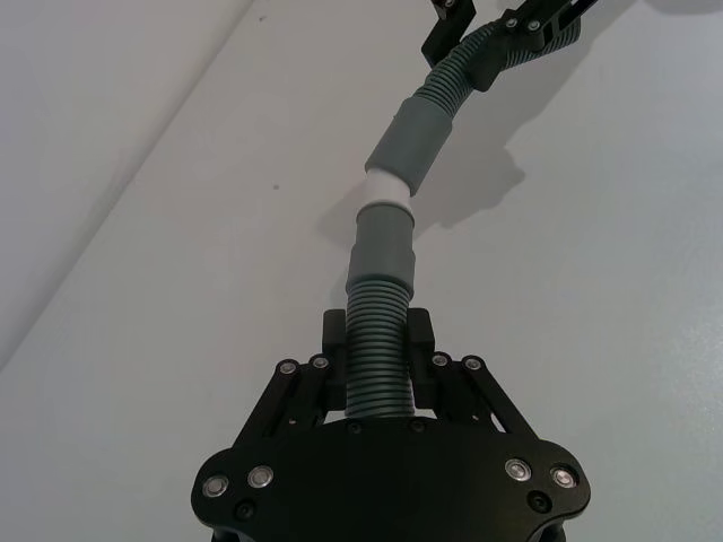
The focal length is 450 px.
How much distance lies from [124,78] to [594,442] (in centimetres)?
43.8

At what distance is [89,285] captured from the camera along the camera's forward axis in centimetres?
27.8

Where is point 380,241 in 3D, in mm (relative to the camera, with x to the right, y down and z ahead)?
(7, -12, 163)

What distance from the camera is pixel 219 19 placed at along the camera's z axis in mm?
505

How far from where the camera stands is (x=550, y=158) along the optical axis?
27.8cm

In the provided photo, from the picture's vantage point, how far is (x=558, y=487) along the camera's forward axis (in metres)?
0.09

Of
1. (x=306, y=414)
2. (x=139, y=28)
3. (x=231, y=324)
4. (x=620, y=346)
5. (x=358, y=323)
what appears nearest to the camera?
(x=306, y=414)

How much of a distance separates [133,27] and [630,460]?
479 millimetres

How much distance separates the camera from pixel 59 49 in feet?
1.07

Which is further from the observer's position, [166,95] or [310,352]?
[166,95]

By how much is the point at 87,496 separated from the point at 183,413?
0.169 ft

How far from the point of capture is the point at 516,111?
0.31m

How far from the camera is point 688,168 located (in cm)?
25.3

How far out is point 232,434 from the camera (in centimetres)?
20.4

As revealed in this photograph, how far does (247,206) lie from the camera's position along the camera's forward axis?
0.30 meters

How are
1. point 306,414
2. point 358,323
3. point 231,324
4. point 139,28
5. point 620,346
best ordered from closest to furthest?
point 306,414 → point 358,323 → point 620,346 → point 231,324 → point 139,28

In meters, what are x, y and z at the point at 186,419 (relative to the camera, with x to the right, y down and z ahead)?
(-0.083, 0.070, 0.212)

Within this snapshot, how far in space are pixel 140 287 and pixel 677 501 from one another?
0.28 metres

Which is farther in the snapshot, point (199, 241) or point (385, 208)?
point (199, 241)

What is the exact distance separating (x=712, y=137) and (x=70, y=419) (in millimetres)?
393

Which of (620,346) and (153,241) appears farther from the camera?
(153,241)

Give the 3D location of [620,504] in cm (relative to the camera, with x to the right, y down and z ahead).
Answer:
(9.5, 8.4, 16.0)

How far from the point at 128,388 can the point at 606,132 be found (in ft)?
1.05
